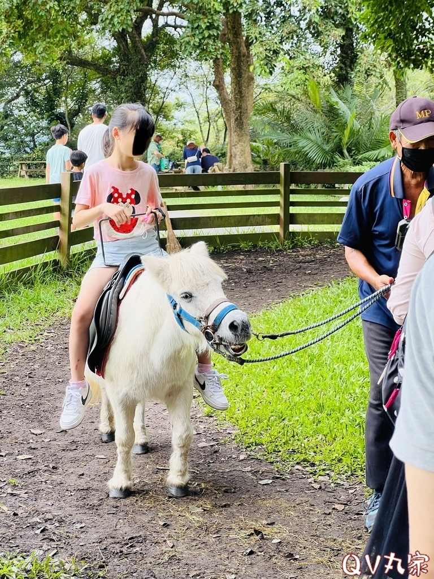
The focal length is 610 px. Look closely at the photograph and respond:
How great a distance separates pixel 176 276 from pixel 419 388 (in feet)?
6.86

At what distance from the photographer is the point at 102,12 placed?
56.2ft

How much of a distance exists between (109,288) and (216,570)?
1.72m

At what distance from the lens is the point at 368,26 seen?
9.25 meters

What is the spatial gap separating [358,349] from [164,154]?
31.9m

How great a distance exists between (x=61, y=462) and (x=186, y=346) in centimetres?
151

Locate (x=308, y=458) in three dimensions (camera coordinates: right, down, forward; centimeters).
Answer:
(62, 115, 412)

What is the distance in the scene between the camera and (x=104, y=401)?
453 cm

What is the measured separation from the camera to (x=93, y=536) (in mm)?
3260

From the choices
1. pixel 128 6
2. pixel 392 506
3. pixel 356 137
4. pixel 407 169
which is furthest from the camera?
pixel 356 137

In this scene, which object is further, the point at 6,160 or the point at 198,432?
the point at 6,160

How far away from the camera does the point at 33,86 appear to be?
32406mm

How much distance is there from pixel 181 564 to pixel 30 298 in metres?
5.28

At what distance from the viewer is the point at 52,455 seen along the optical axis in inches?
168

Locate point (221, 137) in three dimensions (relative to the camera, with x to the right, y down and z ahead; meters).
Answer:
(0.35, -11.21, 44.91)

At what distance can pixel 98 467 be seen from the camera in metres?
4.12

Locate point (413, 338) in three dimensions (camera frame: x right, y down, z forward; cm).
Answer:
(35, 9, 108)

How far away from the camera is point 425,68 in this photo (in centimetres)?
991

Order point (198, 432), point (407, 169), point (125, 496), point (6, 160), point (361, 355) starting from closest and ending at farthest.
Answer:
point (407, 169), point (125, 496), point (198, 432), point (361, 355), point (6, 160)

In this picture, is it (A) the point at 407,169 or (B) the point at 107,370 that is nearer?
(A) the point at 407,169

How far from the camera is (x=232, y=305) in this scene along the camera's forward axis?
287 centimetres

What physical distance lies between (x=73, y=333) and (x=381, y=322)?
1.93 meters

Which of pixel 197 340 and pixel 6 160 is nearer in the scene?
pixel 197 340
